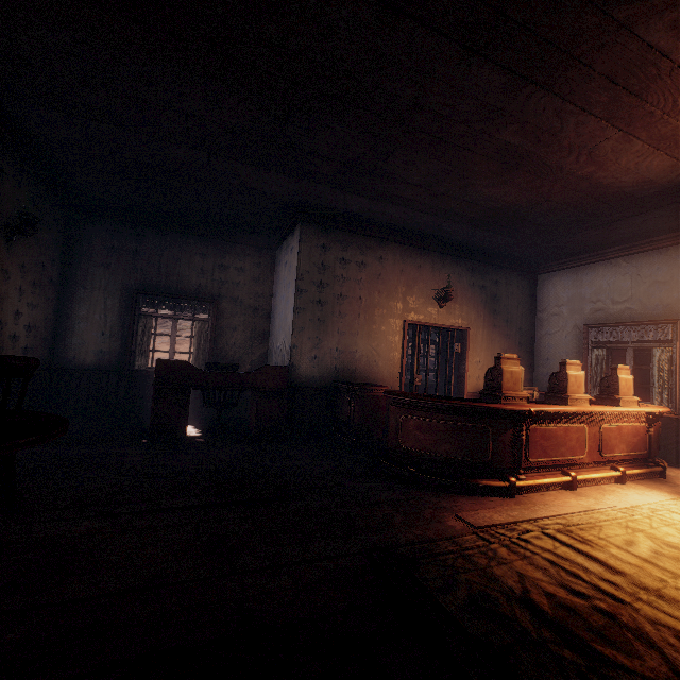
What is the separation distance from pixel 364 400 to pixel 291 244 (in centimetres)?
322

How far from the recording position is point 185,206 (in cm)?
619

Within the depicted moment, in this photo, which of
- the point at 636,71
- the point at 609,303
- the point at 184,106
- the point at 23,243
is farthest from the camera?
the point at 609,303

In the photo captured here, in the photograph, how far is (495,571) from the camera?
2271 millimetres

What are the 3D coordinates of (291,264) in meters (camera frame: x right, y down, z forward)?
(-0.90, -1.41, 6.31)

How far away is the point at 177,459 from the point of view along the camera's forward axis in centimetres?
422

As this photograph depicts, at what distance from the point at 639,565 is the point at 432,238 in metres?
5.77

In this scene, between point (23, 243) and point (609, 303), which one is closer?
point (23, 243)

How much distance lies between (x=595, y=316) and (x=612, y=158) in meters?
3.96

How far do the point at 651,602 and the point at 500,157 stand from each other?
432cm

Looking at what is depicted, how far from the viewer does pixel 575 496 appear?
3.90 m

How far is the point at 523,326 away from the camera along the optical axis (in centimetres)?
803

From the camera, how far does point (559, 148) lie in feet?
12.7

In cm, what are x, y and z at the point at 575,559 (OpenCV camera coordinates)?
(172, 160, 248)

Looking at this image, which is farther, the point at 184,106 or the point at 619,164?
the point at 619,164

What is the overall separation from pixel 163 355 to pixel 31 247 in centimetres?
1130

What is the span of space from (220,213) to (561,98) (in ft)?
17.6

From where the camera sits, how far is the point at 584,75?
115 inches

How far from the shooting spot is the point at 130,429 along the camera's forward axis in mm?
5535

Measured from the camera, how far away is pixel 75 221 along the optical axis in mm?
6348

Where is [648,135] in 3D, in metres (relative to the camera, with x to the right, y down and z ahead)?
(3.24, -2.15, 3.57)

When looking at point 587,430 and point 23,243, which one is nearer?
point 587,430

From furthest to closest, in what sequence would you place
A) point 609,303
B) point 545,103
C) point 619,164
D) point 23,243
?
point 609,303, point 23,243, point 619,164, point 545,103
